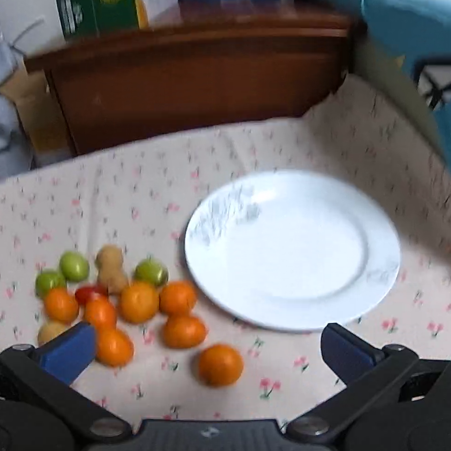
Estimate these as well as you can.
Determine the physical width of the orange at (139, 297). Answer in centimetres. 3.3 centimetres.
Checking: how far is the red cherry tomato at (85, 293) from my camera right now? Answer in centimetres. 28.7 centimetres.
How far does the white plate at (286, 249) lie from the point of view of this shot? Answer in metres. 0.320 metres.
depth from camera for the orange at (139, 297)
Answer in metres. 0.272 metres.
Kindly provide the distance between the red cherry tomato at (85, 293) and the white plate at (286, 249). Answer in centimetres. 18.7 centimetres.
